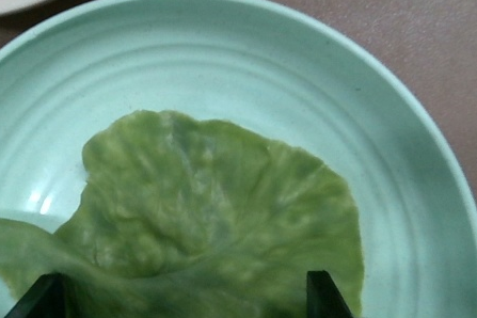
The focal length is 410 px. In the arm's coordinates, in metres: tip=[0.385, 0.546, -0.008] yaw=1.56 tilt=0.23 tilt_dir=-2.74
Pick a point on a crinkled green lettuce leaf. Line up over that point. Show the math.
Crinkled green lettuce leaf: at (211, 244)
Going straight down, the gripper lands at: (186, 277)
Error right in the picture ≈ 0.013 m
Error up in the picture ≈ 0.017 m
Picture right, in the arm's axes = (cos(yaw), sin(yaw)) = (cos(1.56), sin(1.56)) = (0.011, 1.000)
Picture up, in the arm's axes = (-sin(yaw), cos(yaw)) = (-1.000, 0.011)
Move = error right × picture right + error up × picture up = 0.013 × (0.011, 1.000) + 0.017 × (-1.000, 0.011) = (-0.017, 0.013) m
Goal = tip + move = (0.385, 0.546) + (-0.017, 0.013) = (0.368, 0.559) m
Distance to move = √((-0.017)² + 0.013²) = 0.021 m
Lined up before the move (within 0.02 m)? 0.021 ≥ 0.02, so no
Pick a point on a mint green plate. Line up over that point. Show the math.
Mint green plate: at (403, 179)
Going straight down, the gripper lands at: (186, 277)
Error right in the picture ≈ 0.080 m
Error up in the picture ≈ 0.039 m
Picture right, in the arm's axes = (cos(yaw), sin(yaw)) = (cos(1.56), sin(1.56)) = (0.011, 1.000)
Picture up, in the arm's axes = (-sin(yaw), cos(yaw)) = (-1.000, 0.011)
Move = error right × picture right + error up × picture up = 0.080 × (0.011, 1.000) + 0.039 × (-1.000, 0.011) = (-0.038, 0.080) m
Goal = tip + move = (0.385, 0.546) + (-0.038, 0.080) = (0.347, 0.626) m
Distance to move = √((-0.038)² + 0.080²) = 0.089 m
Lined up before the move (within 0.02 m)? 0.089 ≥ 0.02, so no
